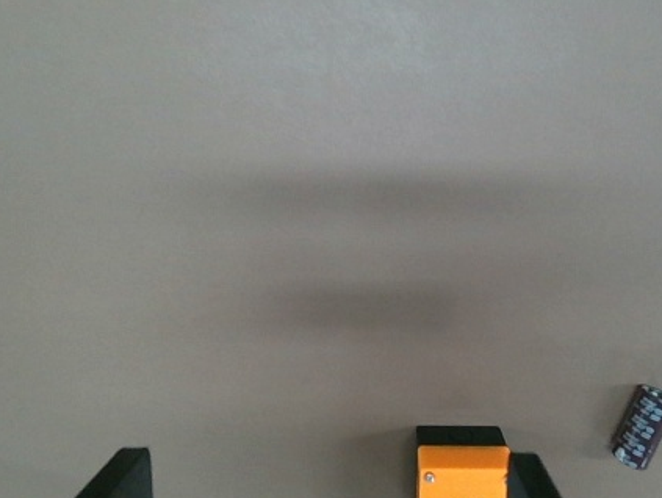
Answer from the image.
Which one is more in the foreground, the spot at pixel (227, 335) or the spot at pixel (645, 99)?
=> The spot at pixel (645, 99).
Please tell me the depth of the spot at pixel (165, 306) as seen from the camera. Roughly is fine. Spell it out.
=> Forty-nine centimetres.
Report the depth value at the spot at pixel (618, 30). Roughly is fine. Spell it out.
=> Forty-one centimetres.
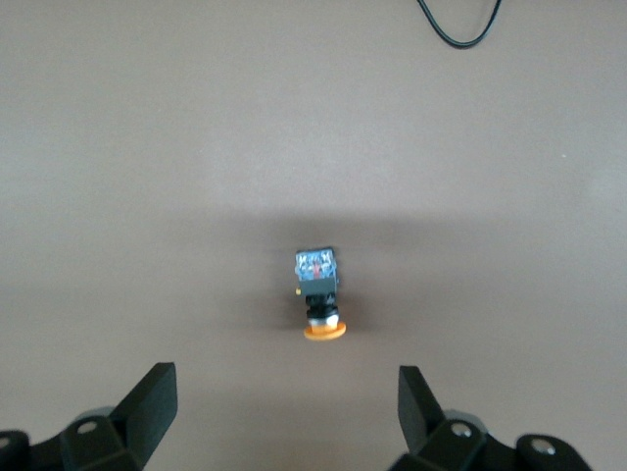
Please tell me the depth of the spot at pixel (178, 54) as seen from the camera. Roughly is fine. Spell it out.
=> Thirty-four centimetres.
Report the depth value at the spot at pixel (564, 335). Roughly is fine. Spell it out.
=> Thirty-six centimetres.
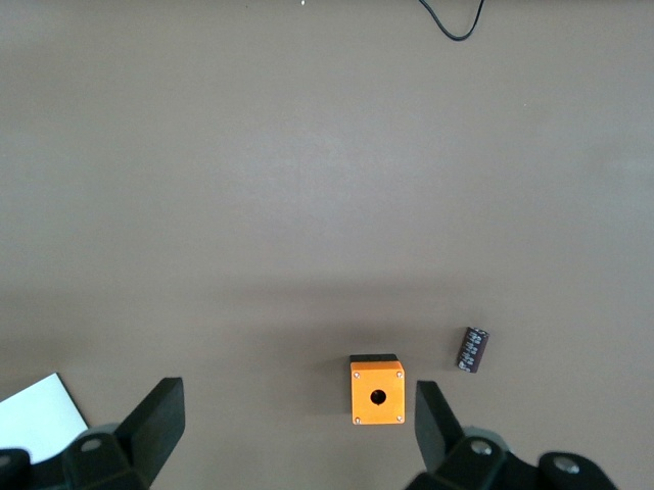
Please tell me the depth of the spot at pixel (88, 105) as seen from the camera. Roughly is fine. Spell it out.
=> Fifty-seven centimetres.
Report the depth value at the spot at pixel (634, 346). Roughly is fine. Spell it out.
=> Sixty centimetres.
